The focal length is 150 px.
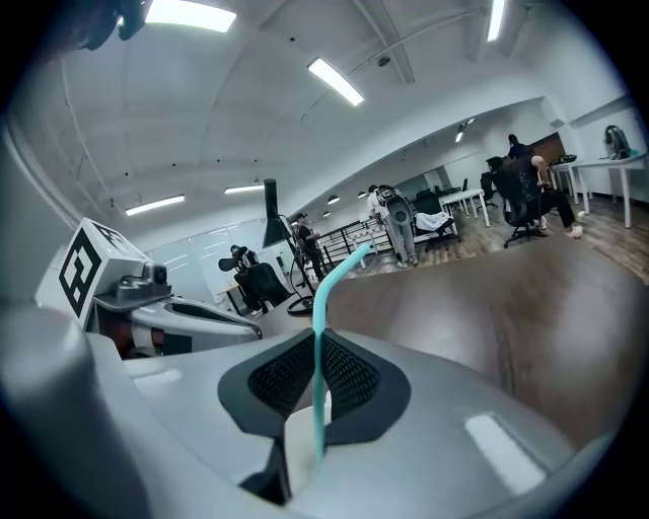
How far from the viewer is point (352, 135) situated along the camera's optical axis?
2953 millimetres

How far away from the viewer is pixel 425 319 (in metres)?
0.273

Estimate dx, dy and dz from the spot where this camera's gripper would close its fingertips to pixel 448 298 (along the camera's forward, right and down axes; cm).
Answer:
(18.2, 29.5, 4.4)

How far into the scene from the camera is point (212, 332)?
86mm

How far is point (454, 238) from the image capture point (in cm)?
224.0

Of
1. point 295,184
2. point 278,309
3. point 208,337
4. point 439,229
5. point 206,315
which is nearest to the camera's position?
point 208,337

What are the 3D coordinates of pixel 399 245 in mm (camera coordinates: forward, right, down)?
(2146, 1129, -156)

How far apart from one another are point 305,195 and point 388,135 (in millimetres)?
2741

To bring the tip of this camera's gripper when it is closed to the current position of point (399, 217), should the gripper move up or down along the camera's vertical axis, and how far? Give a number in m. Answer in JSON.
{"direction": "up", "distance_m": 0.589}

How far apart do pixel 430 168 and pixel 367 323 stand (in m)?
5.232

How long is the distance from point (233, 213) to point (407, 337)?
510.9 cm

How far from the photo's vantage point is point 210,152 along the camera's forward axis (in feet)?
8.246

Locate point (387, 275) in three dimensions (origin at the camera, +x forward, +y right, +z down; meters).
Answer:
(0.572, 0.253, 0.074)

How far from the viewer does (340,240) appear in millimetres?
4435

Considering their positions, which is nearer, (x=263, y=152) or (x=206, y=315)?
(x=206, y=315)

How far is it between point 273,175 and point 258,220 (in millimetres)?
1565

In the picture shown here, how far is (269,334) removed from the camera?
48.8 cm

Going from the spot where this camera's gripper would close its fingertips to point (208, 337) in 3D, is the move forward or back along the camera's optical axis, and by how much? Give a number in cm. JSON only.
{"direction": "back", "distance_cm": 2.2}

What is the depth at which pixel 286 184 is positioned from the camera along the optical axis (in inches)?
182.90

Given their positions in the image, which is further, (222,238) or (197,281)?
(222,238)

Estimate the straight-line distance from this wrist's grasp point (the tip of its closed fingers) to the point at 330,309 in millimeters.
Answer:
422

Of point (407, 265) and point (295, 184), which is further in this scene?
point (295, 184)

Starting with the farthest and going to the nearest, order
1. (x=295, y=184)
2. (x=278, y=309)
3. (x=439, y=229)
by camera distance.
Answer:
(x=295, y=184)
(x=439, y=229)
(x=278, y=309)

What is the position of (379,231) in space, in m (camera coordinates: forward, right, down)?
(2.597, 0.998, -0.436)

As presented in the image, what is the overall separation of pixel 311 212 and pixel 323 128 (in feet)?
8.896

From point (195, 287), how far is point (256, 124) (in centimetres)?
396.3

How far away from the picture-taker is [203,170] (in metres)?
2.874
